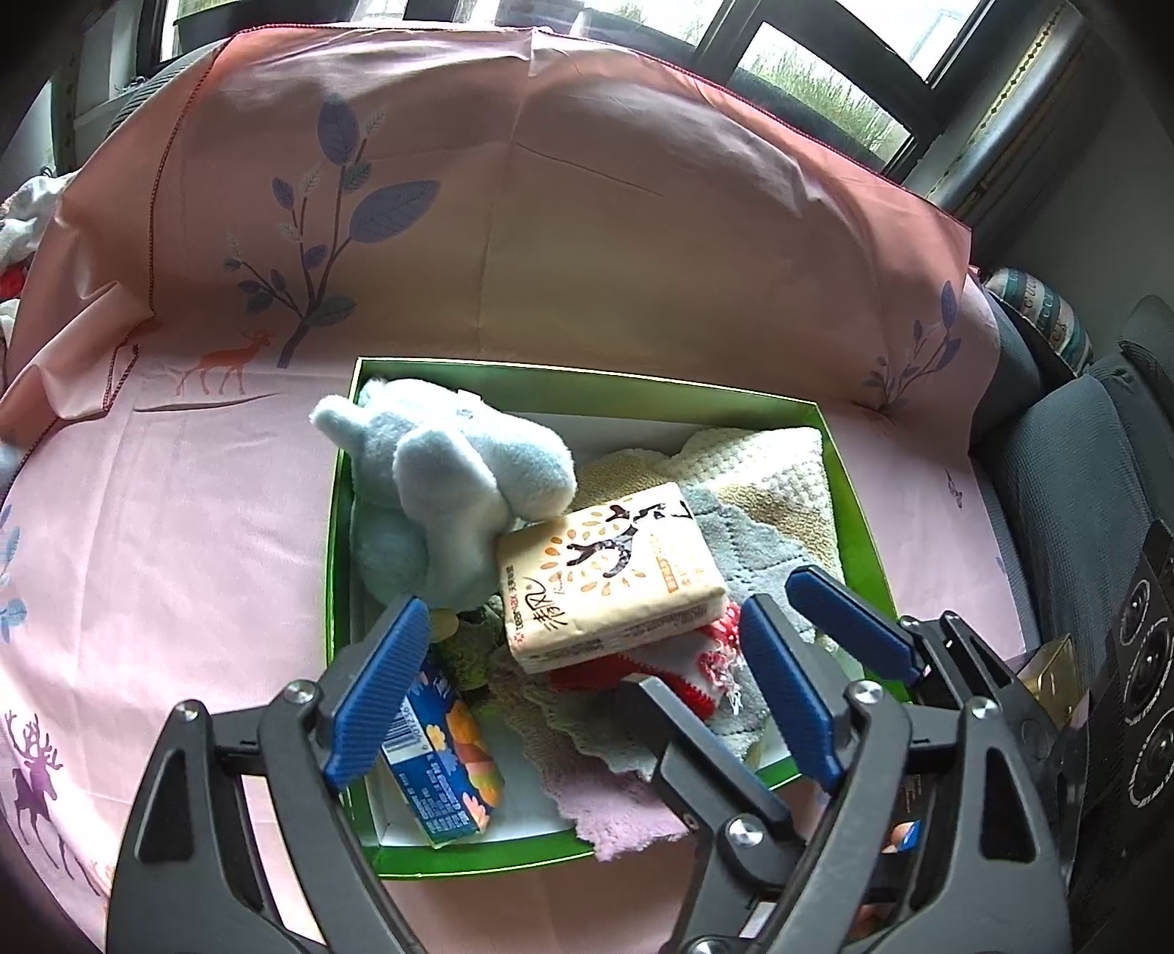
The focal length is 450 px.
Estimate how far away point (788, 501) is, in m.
0.215
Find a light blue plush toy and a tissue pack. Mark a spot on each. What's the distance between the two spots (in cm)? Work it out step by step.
Light blue plush toy: pixel (446, 472), depth ≈ 12.5 cm
Tissue pack: pixel (609, 577), depth ≈ 14.3 cm
Gap in the image plane ≈ 5.8 cm
Depth gap = 14.3 − 12.5 = 1.8 cm
Total distance = √(gap in the image plane² + depth gap²) = √(5.8² + 1.8²) = 6.1 cm
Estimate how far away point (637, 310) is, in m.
0.330
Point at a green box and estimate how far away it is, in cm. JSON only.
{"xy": [519, 389], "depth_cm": 20.8}
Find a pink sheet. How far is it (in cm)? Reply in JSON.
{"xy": [613, 213], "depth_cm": 27.5}
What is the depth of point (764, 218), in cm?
29.7
